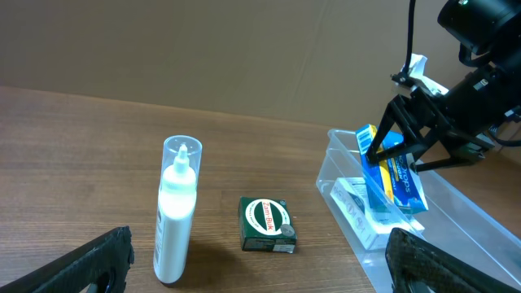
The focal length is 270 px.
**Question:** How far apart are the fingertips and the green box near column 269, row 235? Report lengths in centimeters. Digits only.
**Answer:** 21.5

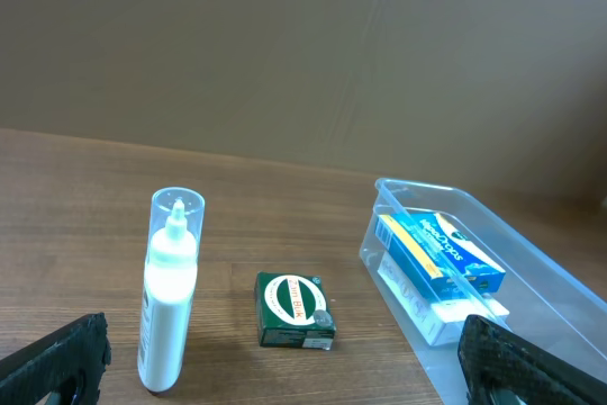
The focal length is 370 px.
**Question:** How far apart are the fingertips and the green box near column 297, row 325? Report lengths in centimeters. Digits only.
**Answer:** 21.6

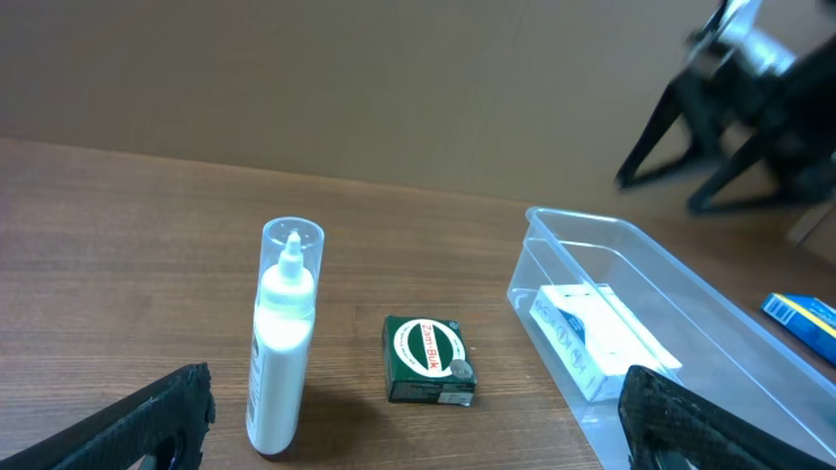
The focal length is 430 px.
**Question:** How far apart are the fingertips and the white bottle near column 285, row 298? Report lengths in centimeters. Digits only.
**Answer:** 12.5

